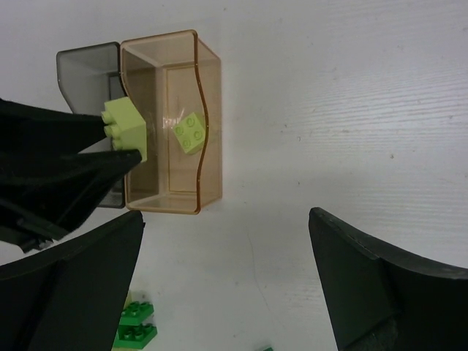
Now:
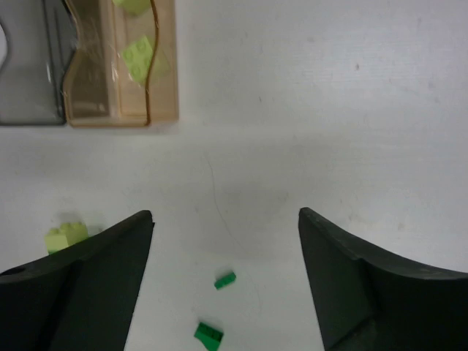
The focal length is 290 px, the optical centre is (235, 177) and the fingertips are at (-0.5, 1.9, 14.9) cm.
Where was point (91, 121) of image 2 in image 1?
[146, 204]
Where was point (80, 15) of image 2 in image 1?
[140, 109]
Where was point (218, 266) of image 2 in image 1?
[256, 339]
